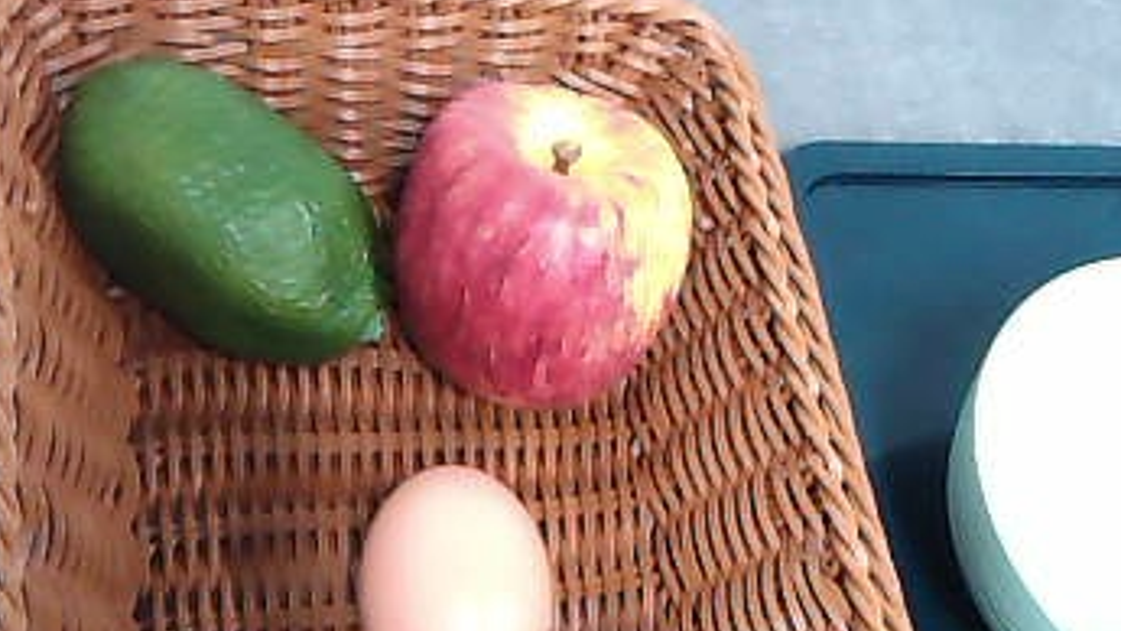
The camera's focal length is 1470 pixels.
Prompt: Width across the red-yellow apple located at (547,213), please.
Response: 67 millimeters.

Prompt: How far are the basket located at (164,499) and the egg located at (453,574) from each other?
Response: 79 millimeters.

